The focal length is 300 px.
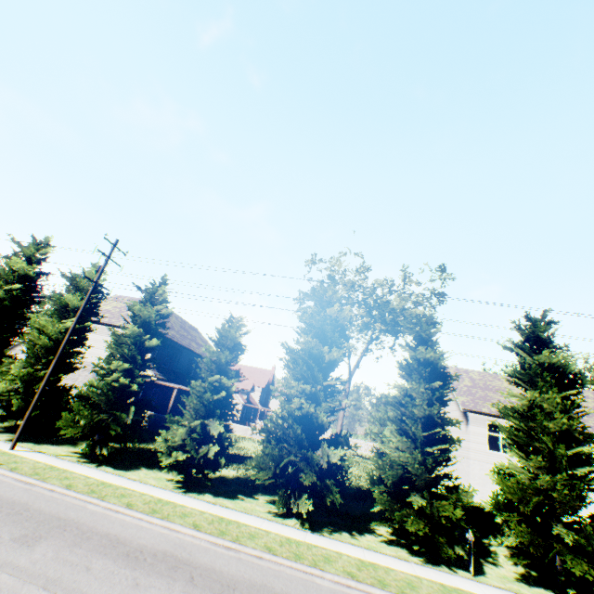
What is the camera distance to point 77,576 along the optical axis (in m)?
6.62

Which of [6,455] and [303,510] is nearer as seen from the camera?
[303,510]

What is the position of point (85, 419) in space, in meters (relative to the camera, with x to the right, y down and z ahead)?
(-10.59, 6.12, 14.90)

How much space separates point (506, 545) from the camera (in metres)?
14.3

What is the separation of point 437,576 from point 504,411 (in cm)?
745

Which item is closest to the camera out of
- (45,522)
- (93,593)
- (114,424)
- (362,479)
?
(93,593)

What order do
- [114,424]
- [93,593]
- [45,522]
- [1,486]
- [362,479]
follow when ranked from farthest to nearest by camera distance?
[362,479], [114,424], [1,486], [45,522], [93,593]

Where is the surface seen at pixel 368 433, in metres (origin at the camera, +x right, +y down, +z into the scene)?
(18.86, 35.90, 77.88)

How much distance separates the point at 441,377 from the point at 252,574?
11.2m

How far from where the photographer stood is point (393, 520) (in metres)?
12.9

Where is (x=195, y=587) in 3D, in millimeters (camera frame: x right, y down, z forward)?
(-2441, 6988, 7133)

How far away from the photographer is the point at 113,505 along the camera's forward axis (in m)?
10.5

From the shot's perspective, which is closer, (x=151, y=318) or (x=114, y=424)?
(x=114, y=424)

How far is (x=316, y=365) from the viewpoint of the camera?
1567cm

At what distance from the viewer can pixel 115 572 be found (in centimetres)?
706

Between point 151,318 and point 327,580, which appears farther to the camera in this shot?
point 151,318

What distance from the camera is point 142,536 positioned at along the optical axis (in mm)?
8992

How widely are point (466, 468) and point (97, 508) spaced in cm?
2345

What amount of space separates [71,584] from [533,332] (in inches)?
754

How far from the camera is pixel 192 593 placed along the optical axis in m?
6.91

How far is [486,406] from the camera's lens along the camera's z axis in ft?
76.4

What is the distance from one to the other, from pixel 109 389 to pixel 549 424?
843 inches

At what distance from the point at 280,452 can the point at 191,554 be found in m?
5.37
